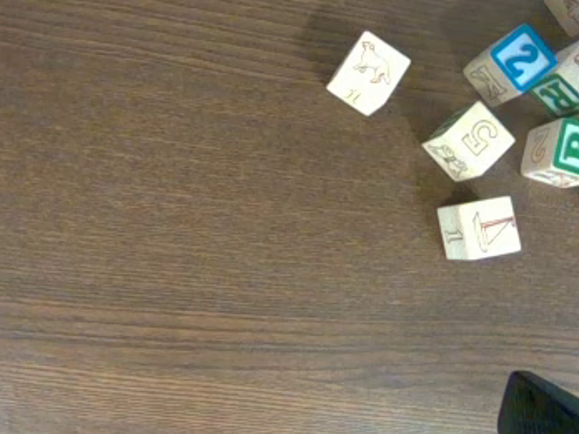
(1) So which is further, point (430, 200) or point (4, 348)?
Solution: Point (430, 200).
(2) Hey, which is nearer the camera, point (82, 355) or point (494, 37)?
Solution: Point (82, 355).
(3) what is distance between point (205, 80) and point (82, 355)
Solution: 6.7 inches.
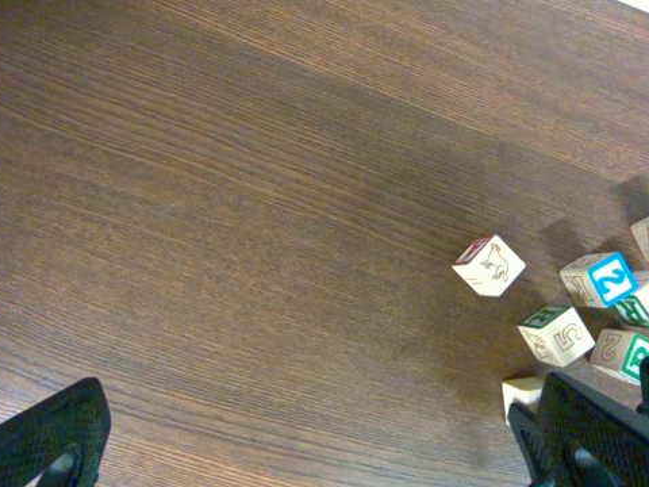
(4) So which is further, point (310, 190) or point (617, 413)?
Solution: Point (310, 190).
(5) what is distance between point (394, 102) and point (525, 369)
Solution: 8.7 inches.
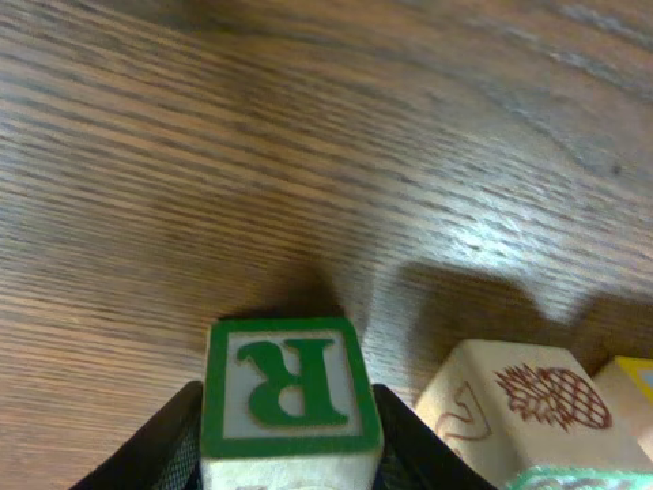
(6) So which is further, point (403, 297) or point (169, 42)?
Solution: Point (403, 297).
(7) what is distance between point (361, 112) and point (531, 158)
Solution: 1.3 inches.
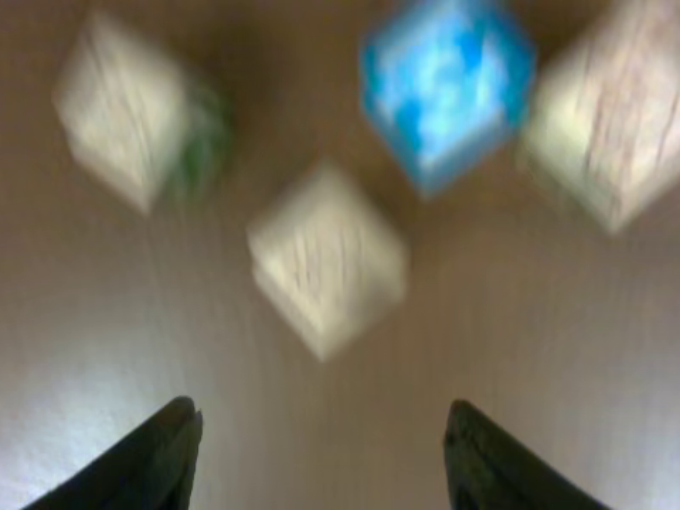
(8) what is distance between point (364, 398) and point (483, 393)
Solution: 1.5 inches.
